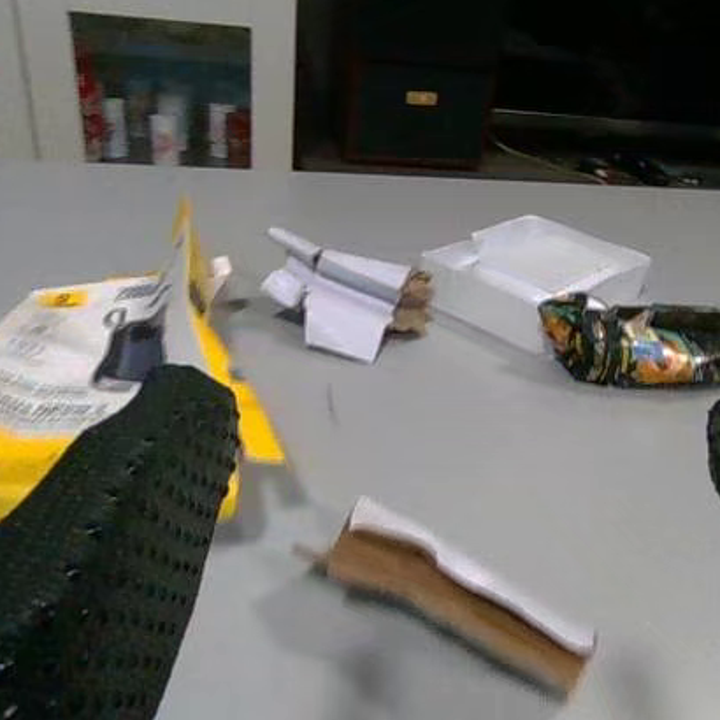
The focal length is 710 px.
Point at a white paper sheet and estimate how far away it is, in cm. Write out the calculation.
Pixel: (373, 517)
Opposite edges: (353, 509), (594, 642)
Size in pixels = √((594 - 353)² + (642 - 509)²) = 275 px
Real size ≈ 9.1 cm
Distance from the camera = focal length · real size / size in pixels = 710 · 9.1 / 275 = 23.5 cm
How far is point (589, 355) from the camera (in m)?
0.380
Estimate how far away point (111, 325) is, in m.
0.339
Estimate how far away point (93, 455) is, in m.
0.072
